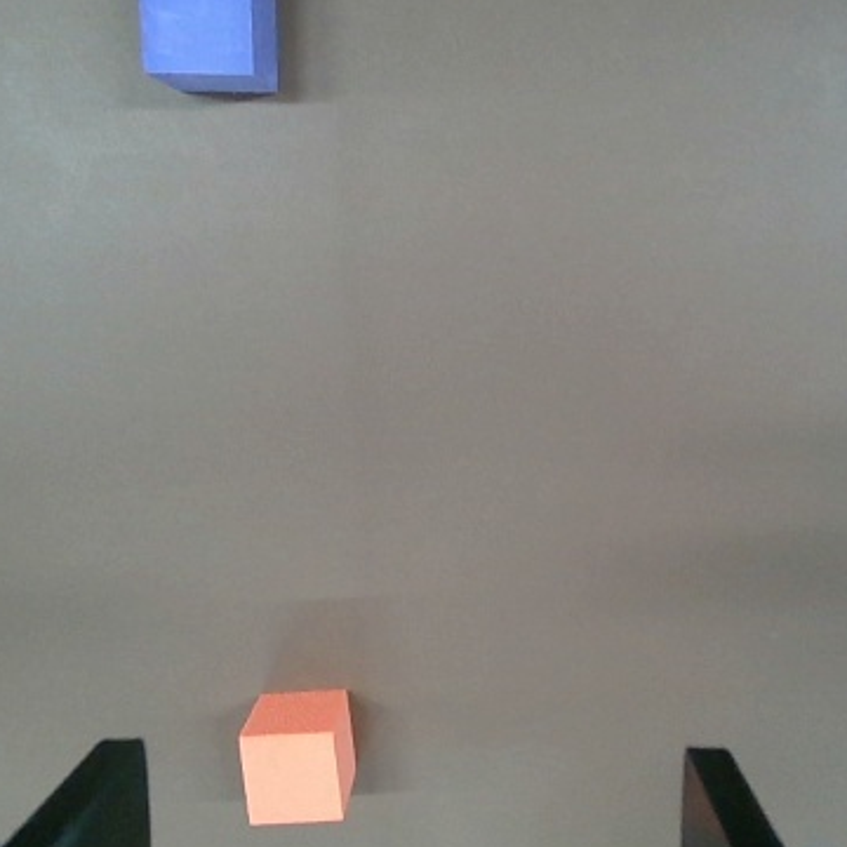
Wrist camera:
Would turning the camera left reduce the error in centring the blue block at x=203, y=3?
Yes.
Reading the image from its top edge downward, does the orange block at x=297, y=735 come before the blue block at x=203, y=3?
No.
